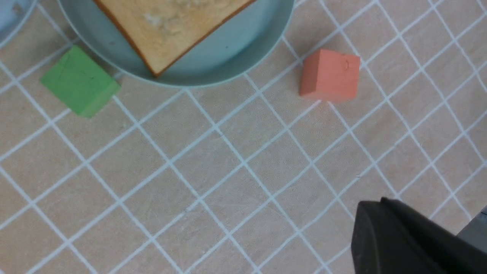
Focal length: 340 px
[request] How far is the green block at pixel (78, 81) from me, looking through this camera (millimeters)? Answer in a sentence.
[reply] I'd say 241 millimetres.
[request] Check whether the green block at pixel (78, 81) measures more than 30 millimetres from side to side.
[reply] Yes
[request] The green block at pixel (78, 81) to the red-orange block at pixel (330, 74), how far (millimeters)? Answer in a sentence.
[reply] That's roughly 189 millimetres.
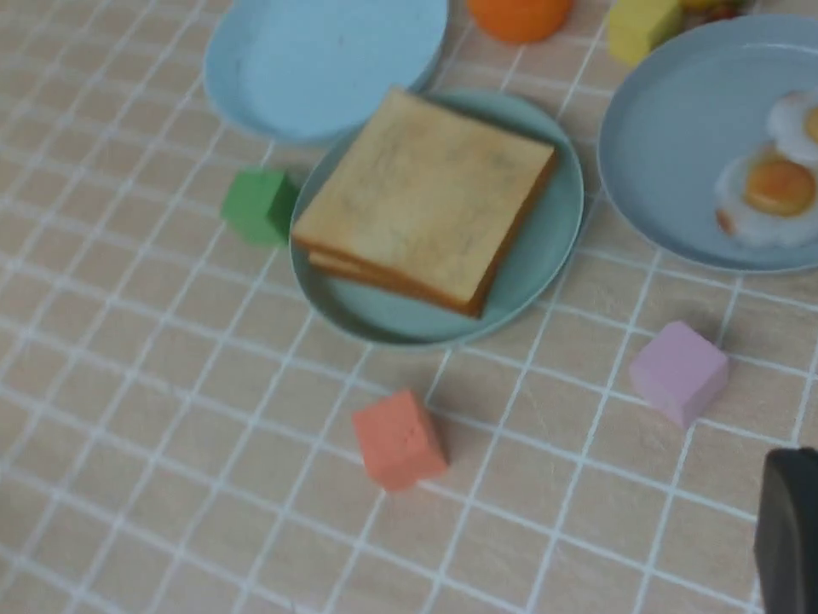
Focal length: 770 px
[request] How far is the pink cube from me, looking through this camera (millimeters)? Answer in a sentence.
[reply] I'd say 378 millimetres.
[request] Check whether the pink cube measures more than 100 millimetres from side to side.
[reply] No
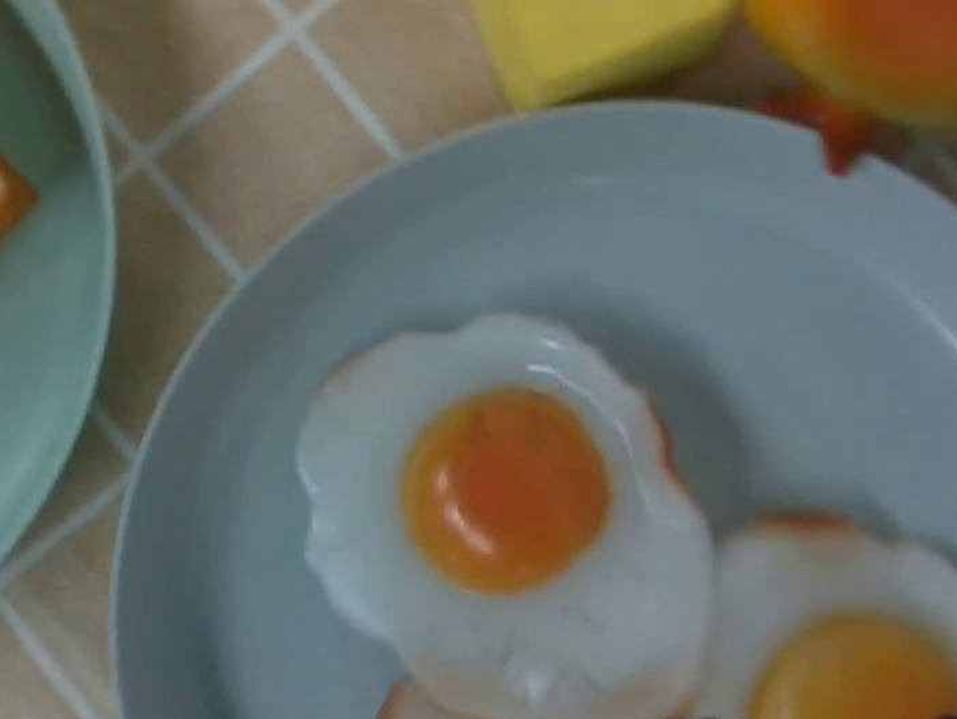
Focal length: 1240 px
[request] How far is the egg from me, looking through this camera (millimeters)? Answer in a sentence.
[reply] I'd say 228 millimetres.
[request] Check whether the egg measures more than 40 millimetres from side to side.
[reply] Yes
